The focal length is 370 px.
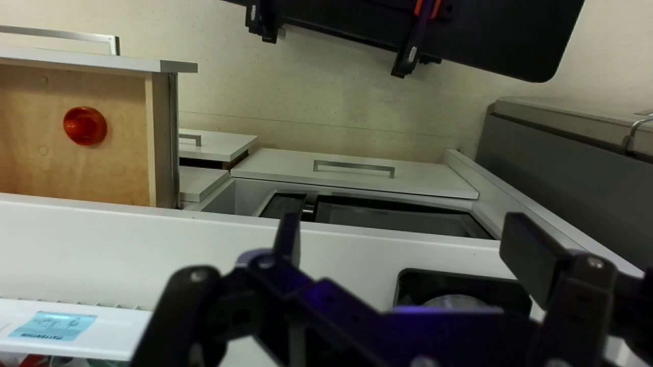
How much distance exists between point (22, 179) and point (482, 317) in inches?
37.44

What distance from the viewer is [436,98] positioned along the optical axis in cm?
144.1

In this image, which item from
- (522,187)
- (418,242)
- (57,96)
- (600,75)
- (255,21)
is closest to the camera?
(255,21)

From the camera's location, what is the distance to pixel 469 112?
1.46 metres

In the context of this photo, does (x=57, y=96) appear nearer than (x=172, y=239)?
No

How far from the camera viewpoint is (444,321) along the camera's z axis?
0.304 feet

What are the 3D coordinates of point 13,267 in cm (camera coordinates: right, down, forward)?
(-54.1, 14.2, 64.3)

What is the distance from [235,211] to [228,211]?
0.08m

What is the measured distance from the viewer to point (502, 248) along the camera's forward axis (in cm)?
15.7

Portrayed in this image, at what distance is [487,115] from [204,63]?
1118 mm

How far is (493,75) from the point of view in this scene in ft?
4.62

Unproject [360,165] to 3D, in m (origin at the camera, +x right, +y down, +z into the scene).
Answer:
(0.100, -0.061, 1.155)

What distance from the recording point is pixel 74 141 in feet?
2.45

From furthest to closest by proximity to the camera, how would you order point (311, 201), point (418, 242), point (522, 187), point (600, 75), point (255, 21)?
point (600, 75), point (522, 187), point (311, 201), point (418, 242), point (255, 21)

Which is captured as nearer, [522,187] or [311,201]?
[311,201]

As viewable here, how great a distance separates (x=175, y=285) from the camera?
103 millimetres

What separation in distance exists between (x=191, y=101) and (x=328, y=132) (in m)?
0.56

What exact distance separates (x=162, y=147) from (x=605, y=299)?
0.72m

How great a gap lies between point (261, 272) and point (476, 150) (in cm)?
152.5

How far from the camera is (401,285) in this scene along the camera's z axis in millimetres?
583

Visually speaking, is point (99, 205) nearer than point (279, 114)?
Yes

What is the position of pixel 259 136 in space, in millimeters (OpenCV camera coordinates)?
(-279, -198, 1510)

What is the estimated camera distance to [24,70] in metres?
0.71
